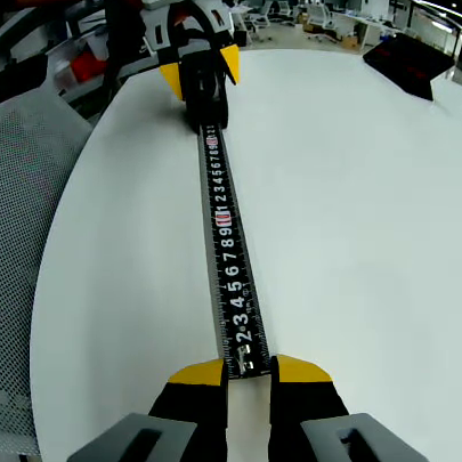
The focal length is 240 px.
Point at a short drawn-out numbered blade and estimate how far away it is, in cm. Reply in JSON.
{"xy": [245, 353], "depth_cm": 11.7}
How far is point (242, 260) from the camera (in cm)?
15.2
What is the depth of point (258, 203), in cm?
18.8
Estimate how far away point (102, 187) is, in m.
0.21
